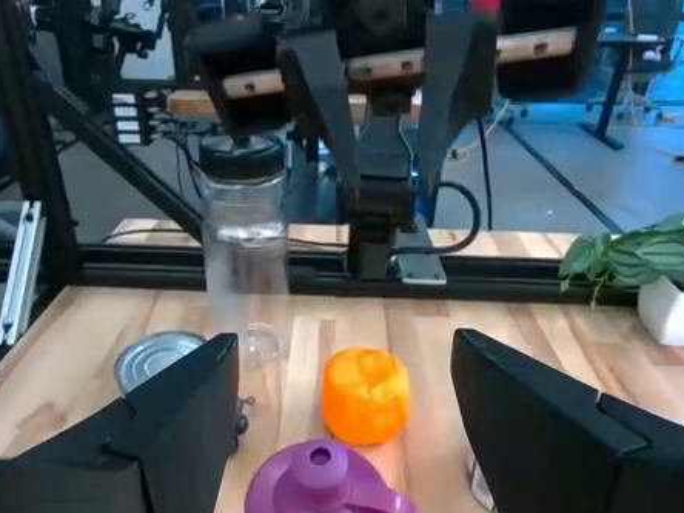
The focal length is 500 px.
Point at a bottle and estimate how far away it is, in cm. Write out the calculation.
Pixel: (322, 506)
Endpoints: (247, 497), (405, 497)
Span in the image = 405 - 247 = 158 px
Actual span: about 4.8 cm
Distance = focal length * actual span / span in the image = 500 * 4.8 / 158 = 15.2 cm
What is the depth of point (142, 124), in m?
1.639
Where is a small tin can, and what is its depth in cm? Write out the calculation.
Pixel: (162, 347)
Endpoints: (116, 378), (185, 332)
Span in the image = sqrt((185 - 116)^2 + (378 - 332)^2) = 83 px
Actual span: about 7.2 cm
Distance = focal length * actual span / span in the image = 500 * 7.2 / 83 = 43.4 cm
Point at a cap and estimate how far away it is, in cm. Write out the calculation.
Pixel: (238, 160)
Endpoints: (199, 159), (284, 159)
Span in the image = 284 - 199 = 85 px
Actual span: about 6.5 cm
Distance = focal length * actual span / span in the image = 500 * 6.5 / 85 = 38.2 cm
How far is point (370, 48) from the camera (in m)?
0.242
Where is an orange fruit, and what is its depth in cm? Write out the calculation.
Pixel: (367, 385)
Endpoints: (365, 348), (365, 444)
Span in the image = 444 - 348 = 96 px
Actual span: about 7.3 cm
Distance = focal length * actual span / span in the image = 500 * 7.3 / 96 = 38.0 cm
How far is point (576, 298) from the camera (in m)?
0.566
